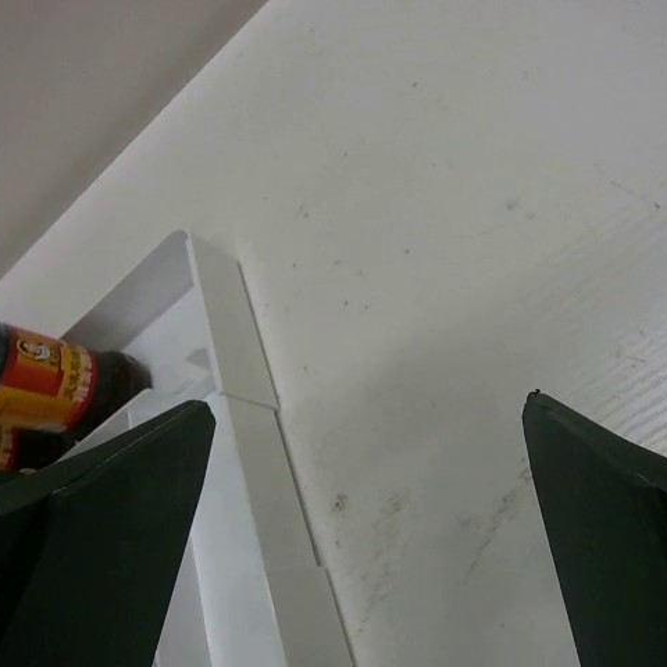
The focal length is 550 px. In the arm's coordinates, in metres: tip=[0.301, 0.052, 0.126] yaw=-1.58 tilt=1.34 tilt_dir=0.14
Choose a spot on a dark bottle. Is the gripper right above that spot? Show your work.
Dark bottle: at (10, 375)
Going straight down, the gripper lands at: (515, 470)
Error right in the picture ≈ -0.247 m
Error up in the picture ≈ 0.064 m
Picture right, in the arm's axes = (cos(yaw), sin(yaw)) = (cos(-1.58), sin(-1.58)) = (-0.009, -1.000)
Picture up, in the arm's axes = (-sin(yaw), cos(yaw)) = (1.000, -0.009)
Move = error right × picture right + error up × picture up = -0.247 × (-0.009, -1.000) + 0.064 × (1.000, -0.009) = (0.066, 0.246) m
New position = tip + move = (0.301, 0.052) + (0.066, 0.246) = (0.367, 0.298) m
Distance to move = √(0.066² + 0.246²) = 0.255 m
Lined up (within 0.02 m)? 0.255 ≥ 0.02, so no
